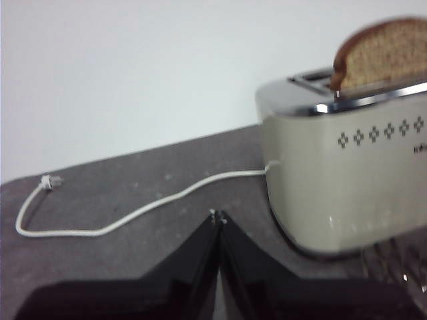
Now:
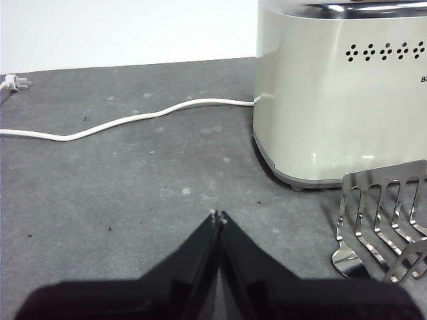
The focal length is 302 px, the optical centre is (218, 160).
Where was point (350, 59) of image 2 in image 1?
[342, 145]
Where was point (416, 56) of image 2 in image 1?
[403, 132]
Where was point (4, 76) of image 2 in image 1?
[40, 177]
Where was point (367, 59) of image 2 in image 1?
[358, 142]
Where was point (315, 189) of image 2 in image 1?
[339, 258]
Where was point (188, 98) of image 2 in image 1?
[206, 174]
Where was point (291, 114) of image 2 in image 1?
[300, 193]
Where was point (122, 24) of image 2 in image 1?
[140, 115]
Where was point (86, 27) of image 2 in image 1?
[109, 123]
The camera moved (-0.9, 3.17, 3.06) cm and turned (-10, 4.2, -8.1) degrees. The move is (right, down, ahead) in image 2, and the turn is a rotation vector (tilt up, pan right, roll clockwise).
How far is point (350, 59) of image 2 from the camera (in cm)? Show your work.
In image 1: (342, 145)
Lens distortion: small
Without the rotation = (342, 145) rotated by (10, -4.2, 8.1) degrees = (323, 109)
Shift in y = 109 - 59 = 50 px
Pixels from centre = 109 - 160 = -51 px
Depth = (focal length × move down - pixels from centre × move ahead) / shift = (302 × 3.17 - (-51) × 3.06) / 50 = (957.34 - (-156.06)) / 50 = 1113.4 / 50 = 22.3 cm
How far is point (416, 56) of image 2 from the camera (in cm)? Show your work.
In image 1: (403, 132)
Lens distortion: small
Without the rotation = (403, 132) rotated by (10, -4.2, 8.1) degrees = (383, 105)
Shift in y = 105 - 56 = 49 px
Pixels from centre = 105 - 160 = -55 px
Depth = (focal length × move down - pixels from centre × move ahead) / shift = (302 × 3.17 - (-55) × 3.06) / 49 = (957.34 - (-168.3)) / 49 = 1125.64 / 49 = 23.0 cm
